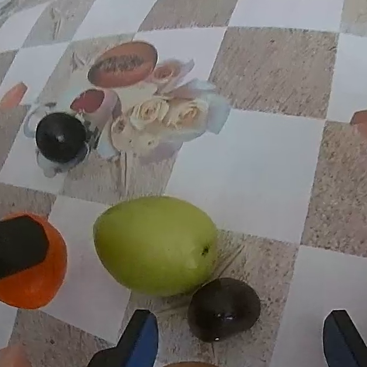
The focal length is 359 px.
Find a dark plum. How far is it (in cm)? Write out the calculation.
Position in the image: (222, 308)
Edges: (188, 324), (256, 292)
Apparent span = sqrt((256 - 188)**2 + (324 - 292)**2) = 75 px
True span ~ 2.7 cm
Distance = focal length * true span / apparent span = 359 * 2.7 / 75 = 12.9 cm
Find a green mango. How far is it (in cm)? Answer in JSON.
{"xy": [154, 245], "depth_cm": 11.9}
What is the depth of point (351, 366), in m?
0.085
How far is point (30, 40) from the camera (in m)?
0.248
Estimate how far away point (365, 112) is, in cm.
15.5
